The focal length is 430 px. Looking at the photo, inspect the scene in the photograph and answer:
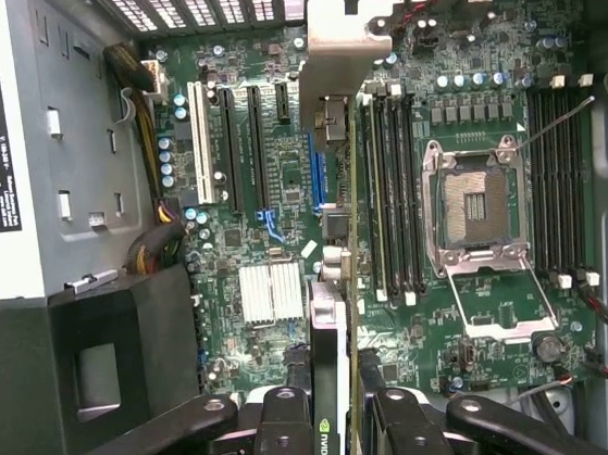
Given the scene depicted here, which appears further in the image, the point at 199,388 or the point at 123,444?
the point at 199,388

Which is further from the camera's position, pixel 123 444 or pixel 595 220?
pixel 595 220

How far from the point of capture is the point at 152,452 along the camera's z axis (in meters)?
0.082

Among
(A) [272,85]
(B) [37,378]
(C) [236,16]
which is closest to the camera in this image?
(B) [37,378]

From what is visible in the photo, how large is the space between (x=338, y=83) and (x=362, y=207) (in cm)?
19.9

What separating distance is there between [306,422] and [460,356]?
270 mm

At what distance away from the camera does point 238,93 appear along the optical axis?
31.6 centimetres

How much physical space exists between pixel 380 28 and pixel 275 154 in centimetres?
20.7

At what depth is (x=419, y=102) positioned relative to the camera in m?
0.317

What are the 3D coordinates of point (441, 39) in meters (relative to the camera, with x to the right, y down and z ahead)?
(0.101, -0.138, 0.314)

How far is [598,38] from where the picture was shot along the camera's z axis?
0.306 m

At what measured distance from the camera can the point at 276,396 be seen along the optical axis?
0.352 feet

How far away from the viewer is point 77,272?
20.6 cm

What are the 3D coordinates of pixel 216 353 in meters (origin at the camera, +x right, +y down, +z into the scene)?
(-0.067, 0.097, 0.327)

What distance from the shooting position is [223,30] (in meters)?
0.312

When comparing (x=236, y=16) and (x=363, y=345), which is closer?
(x=236, y=16)

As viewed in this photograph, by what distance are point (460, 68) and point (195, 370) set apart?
0.290 m

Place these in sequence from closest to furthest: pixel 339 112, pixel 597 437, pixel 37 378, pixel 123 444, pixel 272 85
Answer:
pixel 123 444, pixel 339 112, pixel 37 378, pixel 272 85, pixel 597 437

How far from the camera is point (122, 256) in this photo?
0.847 ft

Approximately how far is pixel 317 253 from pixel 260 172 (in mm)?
74

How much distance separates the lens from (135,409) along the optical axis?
8.11 inches

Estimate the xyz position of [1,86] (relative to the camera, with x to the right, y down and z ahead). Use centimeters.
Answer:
(-12.2, -5.7, 17.3)

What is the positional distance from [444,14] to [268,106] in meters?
0.145
